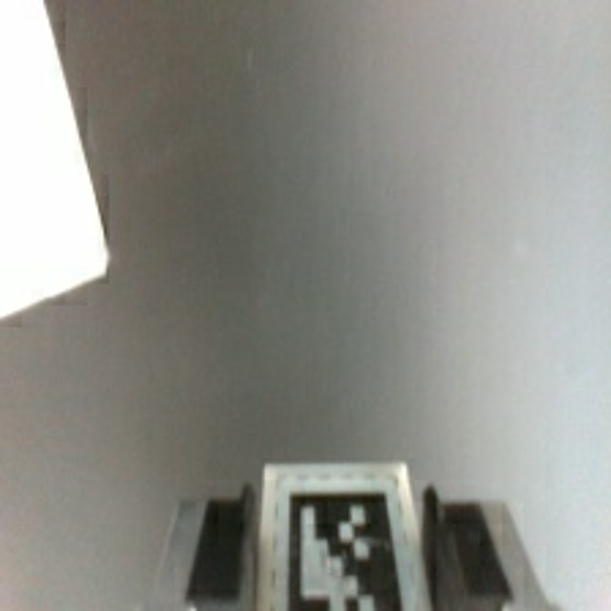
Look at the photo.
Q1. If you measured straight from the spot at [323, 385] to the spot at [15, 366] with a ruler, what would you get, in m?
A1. 0.098 m

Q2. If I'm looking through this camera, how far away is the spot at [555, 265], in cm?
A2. 13.2 cm

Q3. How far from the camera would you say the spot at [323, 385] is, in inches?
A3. 5.6 in

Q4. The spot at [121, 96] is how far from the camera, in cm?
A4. 11.5 cm

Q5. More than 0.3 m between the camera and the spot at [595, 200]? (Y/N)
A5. N

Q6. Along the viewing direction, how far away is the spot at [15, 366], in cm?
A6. 13.6 cm

